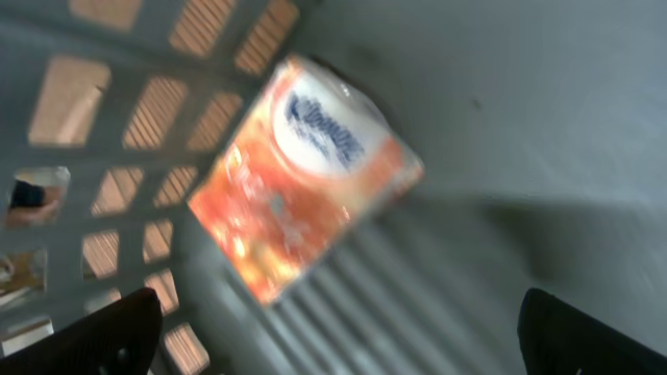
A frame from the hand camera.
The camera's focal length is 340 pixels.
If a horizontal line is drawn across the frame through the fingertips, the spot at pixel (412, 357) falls below it.
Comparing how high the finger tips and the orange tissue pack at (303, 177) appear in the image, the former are lower.
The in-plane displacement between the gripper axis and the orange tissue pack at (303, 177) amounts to 0.9 cm left and 2.7 cm up.
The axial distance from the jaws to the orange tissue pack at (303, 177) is 3.0 cm.
